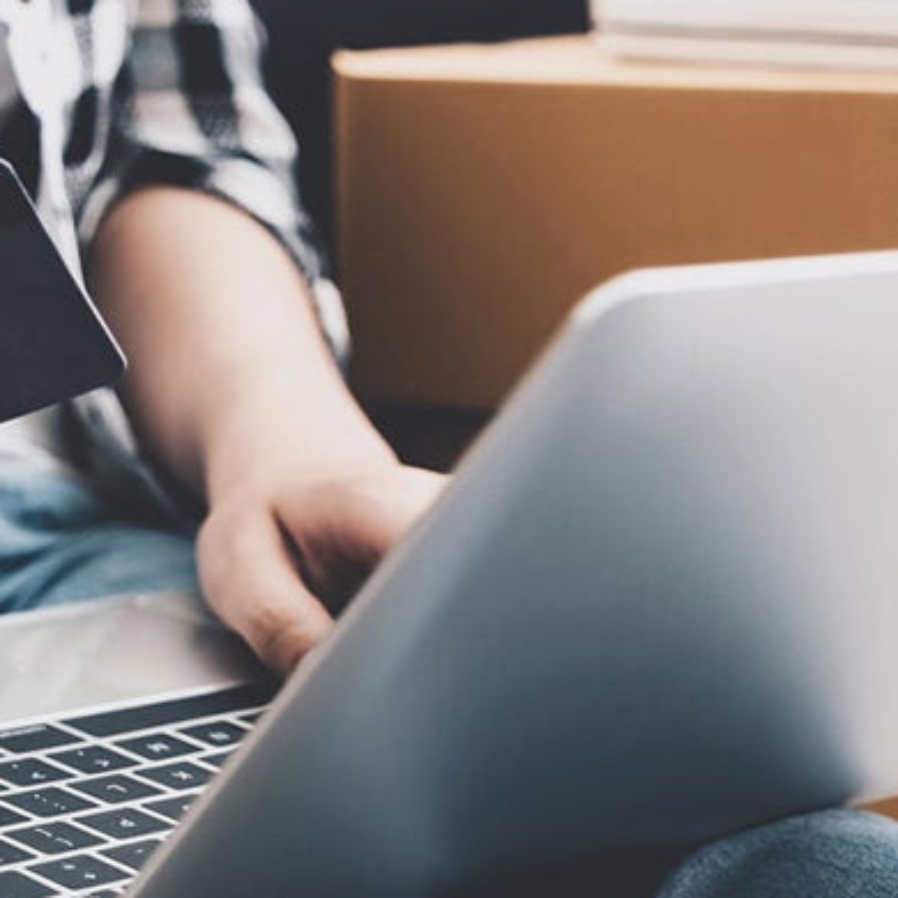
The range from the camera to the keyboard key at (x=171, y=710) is 31.3in.
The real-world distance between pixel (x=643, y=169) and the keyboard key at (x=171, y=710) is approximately 12.3in.
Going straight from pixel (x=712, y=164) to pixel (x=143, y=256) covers 7.5in.
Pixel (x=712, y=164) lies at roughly 40.0in from the camera.
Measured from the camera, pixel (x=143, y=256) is 40.9in away.
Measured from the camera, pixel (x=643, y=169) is 40.4in away.
